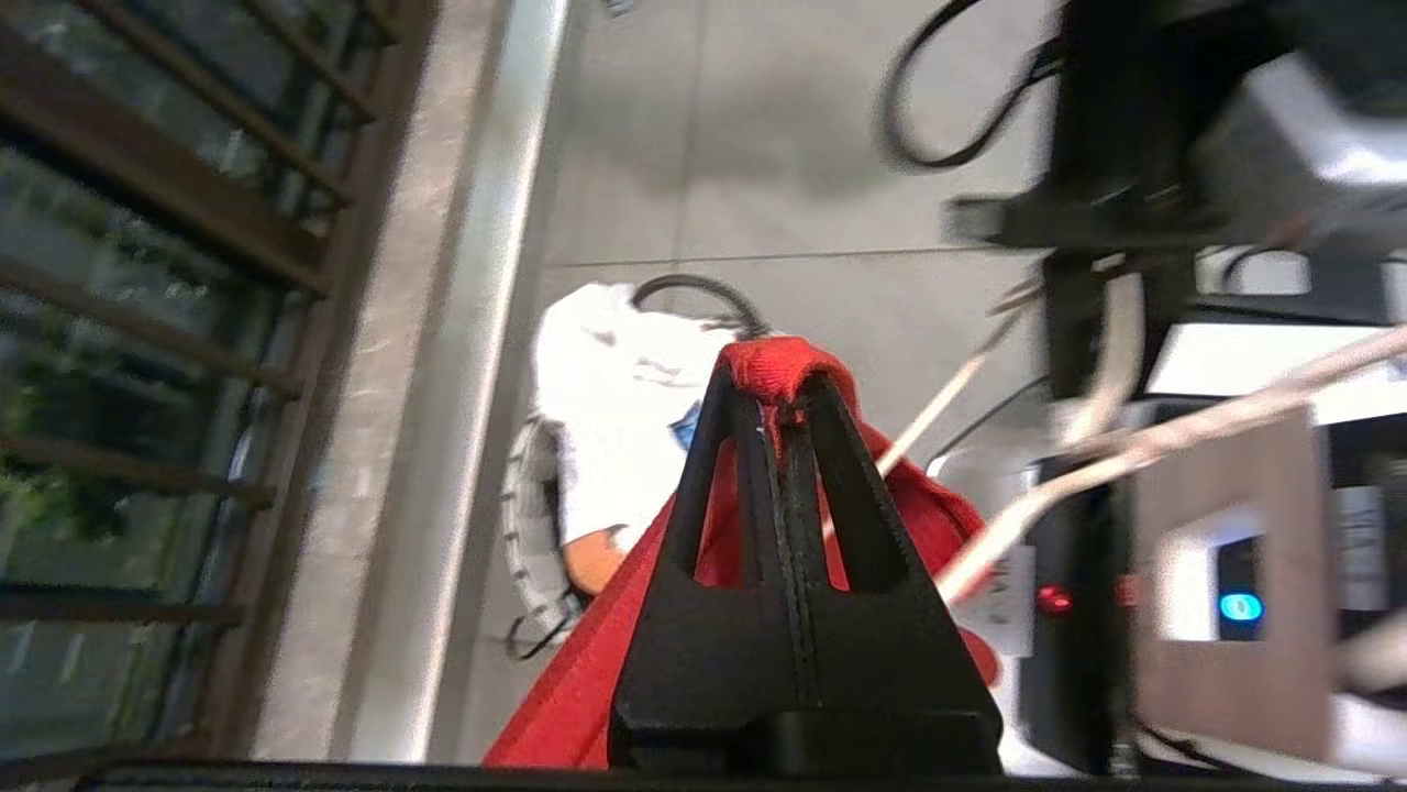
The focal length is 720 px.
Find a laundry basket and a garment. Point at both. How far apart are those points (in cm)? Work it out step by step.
Laundry basket: at (554, 603), depth ≈ 71.2 cm
Garment: at (622, 359), depth ≈ 72.1 cm
Offset in the image plane ≈ 25.3 cm
Depth offset = 72.1 - 71.2 = 0.9 cm
Distance = sqrt(offset in the image plane^2 + depth offset^2) = sqrt(25.3^2 + 0.9^2) = 25.3 cm
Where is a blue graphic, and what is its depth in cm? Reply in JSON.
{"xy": [1243, 608], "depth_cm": 44.0}
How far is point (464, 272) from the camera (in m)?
1.04
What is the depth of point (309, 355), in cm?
86.4
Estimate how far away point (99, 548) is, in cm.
68.5
